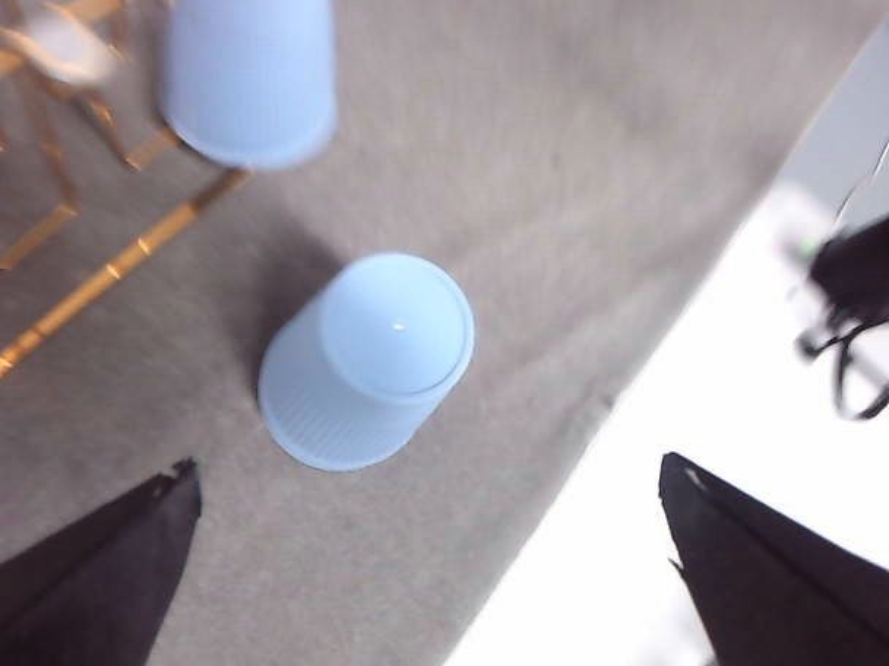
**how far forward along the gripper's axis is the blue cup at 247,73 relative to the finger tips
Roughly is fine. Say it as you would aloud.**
Twenty centimetres.

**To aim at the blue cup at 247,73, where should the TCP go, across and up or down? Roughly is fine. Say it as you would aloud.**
Left by eight centimetres / up by seven centimetres.

